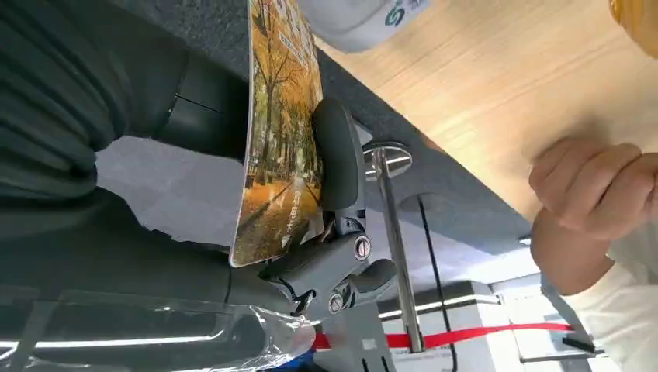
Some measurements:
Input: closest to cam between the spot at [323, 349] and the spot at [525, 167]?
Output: spot at [525, 167]
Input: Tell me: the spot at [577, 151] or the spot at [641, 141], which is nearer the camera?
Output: spot at [577, 151]
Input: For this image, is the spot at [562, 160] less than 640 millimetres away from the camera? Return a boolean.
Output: true
